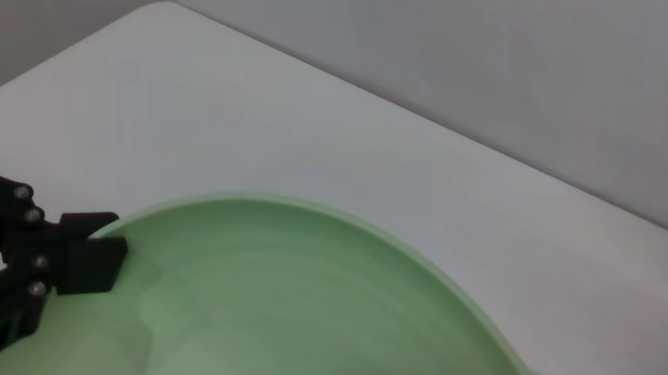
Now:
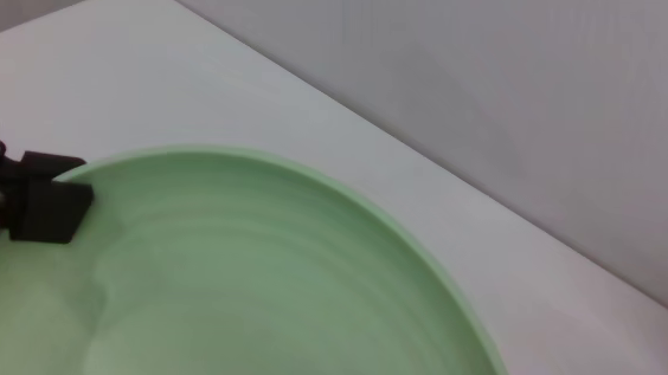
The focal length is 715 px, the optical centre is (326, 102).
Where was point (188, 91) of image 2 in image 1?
[216, 99]
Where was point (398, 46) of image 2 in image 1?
[409, 28]
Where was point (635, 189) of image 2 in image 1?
[661, 137]
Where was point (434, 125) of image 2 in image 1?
[456, 100]
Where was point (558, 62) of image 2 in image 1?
[565, 22]
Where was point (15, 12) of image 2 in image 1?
[48, 43]
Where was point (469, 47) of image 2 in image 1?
[477, 20]
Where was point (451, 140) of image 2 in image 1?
[475, 112]
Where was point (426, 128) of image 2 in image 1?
[450, 103]
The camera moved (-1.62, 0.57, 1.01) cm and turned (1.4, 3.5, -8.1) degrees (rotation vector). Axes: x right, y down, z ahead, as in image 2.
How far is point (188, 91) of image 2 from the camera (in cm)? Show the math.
In image 1: (216, 99)
Lens distortion: small
Corrected for the turn = (216, 99) rotated by (-1.4, -3.5, 8.1) degrees = (171, 98)
Shift in x = 171 − 188 = -17 px
Pixels from centre = 171 − 326 = -155 px
Depth = (focal length × move right − pixels from centre × move ahead) ÷ shift = (715 × (-1.62) − (-155) × 1.01) ÷ (-17) = (-1158.3 − (-156.55)) ÷ (-17) = -1001.75 ÷ (-17) = 58.9 cm
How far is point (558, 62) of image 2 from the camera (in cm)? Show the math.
In image 1: (565, 22)
Lens distortion: small
Corrected for the turn = (565, 22) rotated by (-1.4, -3.5, 8.1) degrees = (525, 72)
Shift in x = 525 − 558 = -33 px
Pixels from centre = 525 − 326 = 199 px
Depth = (focal length × move right − pixels from centre × move ahead) ÷ shift = (715 × (-1.62) − 199 × 1.01) ÷ (-33) = (-1158.3 − 200.99) ÷ (-33) = -1359.29 ÷ (-33) = 41.2 cm
